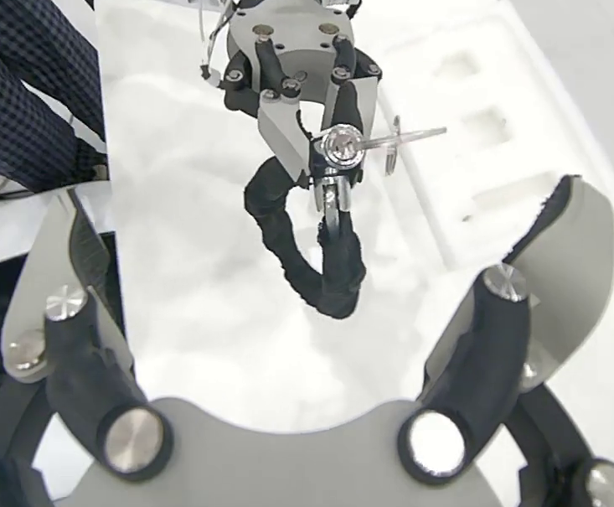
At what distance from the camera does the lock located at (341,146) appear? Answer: around 0.169 metres
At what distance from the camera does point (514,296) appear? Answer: around 0.076 metres
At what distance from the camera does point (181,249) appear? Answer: around 0.518 metres
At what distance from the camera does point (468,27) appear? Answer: around 0.471 metres
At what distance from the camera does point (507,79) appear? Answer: around 0.461 metres
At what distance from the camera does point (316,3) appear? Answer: around 0.226 metres
